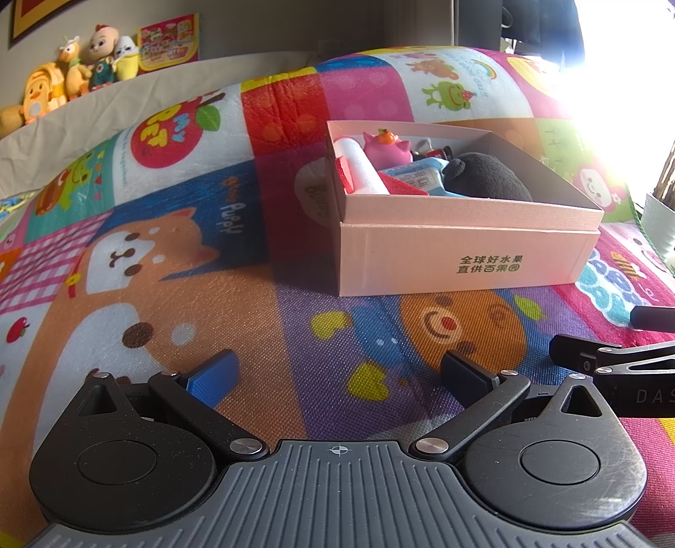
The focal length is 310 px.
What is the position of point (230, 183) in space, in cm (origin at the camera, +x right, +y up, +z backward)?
(-12.6, 11.1, -34.2)

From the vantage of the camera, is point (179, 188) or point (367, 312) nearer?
point (367, 312)

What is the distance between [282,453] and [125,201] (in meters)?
0.408

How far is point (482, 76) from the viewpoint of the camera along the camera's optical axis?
0.357 m

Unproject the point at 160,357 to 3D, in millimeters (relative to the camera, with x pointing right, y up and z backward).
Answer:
(-101, -45, -155)

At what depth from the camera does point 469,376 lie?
0.107 metres

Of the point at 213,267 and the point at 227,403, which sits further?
the point at 213,267

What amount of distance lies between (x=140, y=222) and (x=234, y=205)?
109 mm

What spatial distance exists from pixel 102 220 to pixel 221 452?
0.376 meters

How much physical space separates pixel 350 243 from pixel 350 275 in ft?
0.077

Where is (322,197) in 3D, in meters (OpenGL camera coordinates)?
(-0.017, 0.082, -0.314)

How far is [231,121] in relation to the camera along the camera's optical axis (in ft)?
1.099

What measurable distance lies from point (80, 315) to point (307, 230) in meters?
0.200

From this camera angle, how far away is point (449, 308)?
189mm

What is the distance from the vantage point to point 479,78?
1.164ft

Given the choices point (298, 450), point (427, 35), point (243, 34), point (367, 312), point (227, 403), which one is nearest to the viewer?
point (298, 450)

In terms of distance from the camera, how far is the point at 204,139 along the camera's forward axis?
1.107 ft

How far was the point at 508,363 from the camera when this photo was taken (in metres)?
0.155

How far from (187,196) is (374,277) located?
258 millimetres

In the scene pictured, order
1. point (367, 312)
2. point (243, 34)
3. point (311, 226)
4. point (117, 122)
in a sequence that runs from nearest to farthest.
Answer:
1. point (367, 312)
2. point (311, 226)
3. point (117, 122)
4. point (243, 34)

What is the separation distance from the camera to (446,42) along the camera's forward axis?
564 mm

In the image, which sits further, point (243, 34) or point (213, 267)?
point (243, 34)

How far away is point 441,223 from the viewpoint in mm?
168
